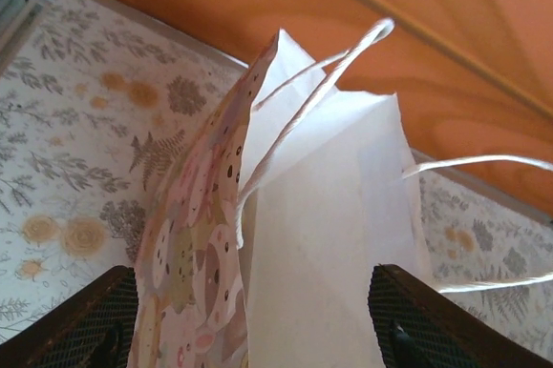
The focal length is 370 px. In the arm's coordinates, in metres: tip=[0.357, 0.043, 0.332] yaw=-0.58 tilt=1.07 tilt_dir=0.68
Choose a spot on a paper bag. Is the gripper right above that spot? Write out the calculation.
Paper bag: pixel (324, 194)
Going straight down, the gripper lands at: (87, 344)
Gap right in the picture ≈ 0.145 m
Gap up in the picture ≈ 0.111 m
Picture right, in the arm's axes = (cos(yaw), sin(yaw)) = (cos(-0.58), sin(-0.58)) = (0.836, -0.548)
Picture up, in the arm's axes = (-sin(yaw), cos(yaw)) = (0.548, 0.836)
Move = gap right × picture right + gap up × picture up = 0.145 × (0.836, -0.548) + 0.111 × (0.548, 0.836) = (0.182, 0.013) m
Target = tip + move = (0.357, 0.043) + (0.182, 0.013) = (0.539, 0.056) m
Length of the move = √(0.182² + 0.013²) = 0.182 m
Lined up (within 0.02 m)? 0.182 ≥ 0.02, so no
